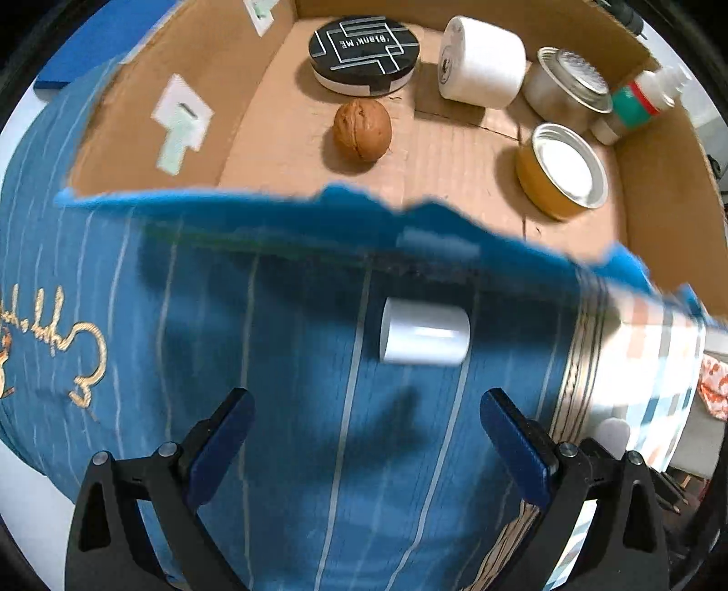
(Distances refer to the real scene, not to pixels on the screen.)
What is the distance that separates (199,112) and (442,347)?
176 millimetres

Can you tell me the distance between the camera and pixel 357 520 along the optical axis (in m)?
0.150

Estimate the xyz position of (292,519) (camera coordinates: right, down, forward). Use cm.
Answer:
(-5.1, 14.9, 14.9)

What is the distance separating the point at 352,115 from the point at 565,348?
18.9 cm

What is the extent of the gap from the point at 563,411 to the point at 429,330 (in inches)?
5.09

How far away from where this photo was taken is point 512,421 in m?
0.079

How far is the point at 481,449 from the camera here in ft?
0.494

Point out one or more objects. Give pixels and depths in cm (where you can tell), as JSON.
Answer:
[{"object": "small white cylinder", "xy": [425, 332], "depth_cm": 12.8}, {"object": "yellow can", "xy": [562, 170], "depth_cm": 12.1}, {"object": "small bottle", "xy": [637, 107]}, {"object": "walnut", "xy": [362, 130], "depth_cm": 11.8}, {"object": "blue striped sheet", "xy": [281, 386], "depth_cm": 14.8}, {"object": "black round tin", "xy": [364, 52]}]

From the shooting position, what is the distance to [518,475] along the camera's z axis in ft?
0.219

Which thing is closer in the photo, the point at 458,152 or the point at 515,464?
the point at 515,464

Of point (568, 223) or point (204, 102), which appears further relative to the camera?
point (568, 223)

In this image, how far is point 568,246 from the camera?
5.75 inches

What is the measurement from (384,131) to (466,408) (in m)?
0.159

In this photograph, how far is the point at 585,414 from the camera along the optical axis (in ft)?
0.498

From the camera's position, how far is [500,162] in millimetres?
145

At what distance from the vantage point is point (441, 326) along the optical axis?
0.129 m

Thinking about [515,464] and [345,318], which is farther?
[345,318]

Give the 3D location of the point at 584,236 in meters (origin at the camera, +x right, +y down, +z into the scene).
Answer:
(0.152, -0.049, 0.146)
